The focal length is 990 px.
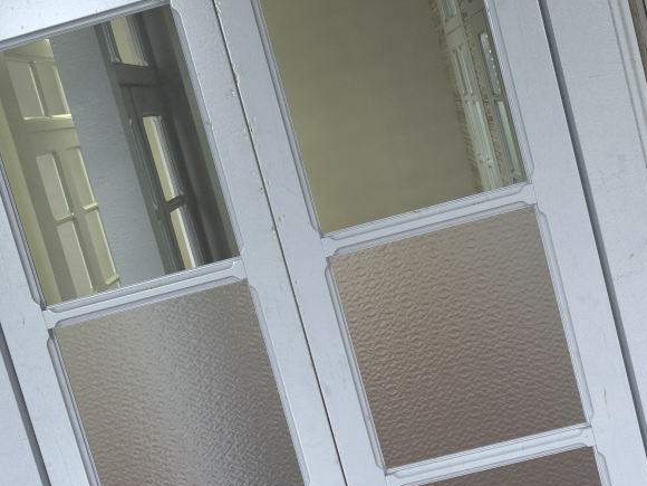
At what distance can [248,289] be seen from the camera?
5.60 feet

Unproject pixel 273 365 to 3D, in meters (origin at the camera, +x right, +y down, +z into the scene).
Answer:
(-0.09, 0.21, 1.72)

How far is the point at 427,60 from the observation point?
164cm

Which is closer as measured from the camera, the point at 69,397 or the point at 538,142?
the point at 538,142

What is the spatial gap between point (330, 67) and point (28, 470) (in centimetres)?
88

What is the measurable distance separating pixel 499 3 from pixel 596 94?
215mm

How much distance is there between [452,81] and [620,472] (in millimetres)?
728

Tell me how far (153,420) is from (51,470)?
8.0 inches

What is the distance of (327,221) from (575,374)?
1.64 feet

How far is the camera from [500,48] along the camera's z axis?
5.33 ft

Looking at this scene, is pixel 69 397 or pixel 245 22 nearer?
pixel 245 22

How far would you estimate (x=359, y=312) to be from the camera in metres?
1.70

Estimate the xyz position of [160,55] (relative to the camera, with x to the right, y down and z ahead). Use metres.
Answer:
(-0.27, -0.32, 1.65)

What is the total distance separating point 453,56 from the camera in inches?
64.3

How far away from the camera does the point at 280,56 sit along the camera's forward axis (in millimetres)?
1645

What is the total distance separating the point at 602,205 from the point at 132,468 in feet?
3.07

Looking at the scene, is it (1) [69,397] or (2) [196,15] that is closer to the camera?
(2) [196,15]

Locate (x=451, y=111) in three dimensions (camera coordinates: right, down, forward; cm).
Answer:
(21, -22, 165)

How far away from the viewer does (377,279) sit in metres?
1.69

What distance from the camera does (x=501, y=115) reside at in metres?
1.65

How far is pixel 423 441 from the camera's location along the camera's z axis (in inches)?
68.2
